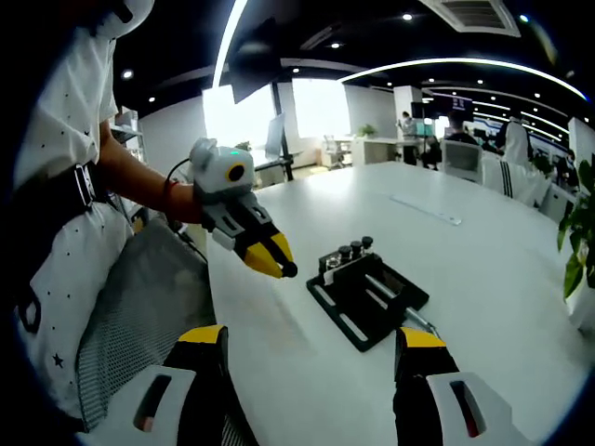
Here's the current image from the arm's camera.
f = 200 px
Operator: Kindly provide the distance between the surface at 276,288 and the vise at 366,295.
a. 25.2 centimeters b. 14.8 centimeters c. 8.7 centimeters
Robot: b
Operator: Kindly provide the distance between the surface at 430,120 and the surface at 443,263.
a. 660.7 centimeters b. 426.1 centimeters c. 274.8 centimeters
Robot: b
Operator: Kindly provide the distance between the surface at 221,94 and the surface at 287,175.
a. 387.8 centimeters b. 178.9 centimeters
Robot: a
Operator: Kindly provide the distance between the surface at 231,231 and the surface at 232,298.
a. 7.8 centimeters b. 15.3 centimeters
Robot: b
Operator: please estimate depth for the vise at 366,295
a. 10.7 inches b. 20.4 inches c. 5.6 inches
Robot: a
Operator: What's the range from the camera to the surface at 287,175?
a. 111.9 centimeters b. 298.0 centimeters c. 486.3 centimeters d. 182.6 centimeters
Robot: a
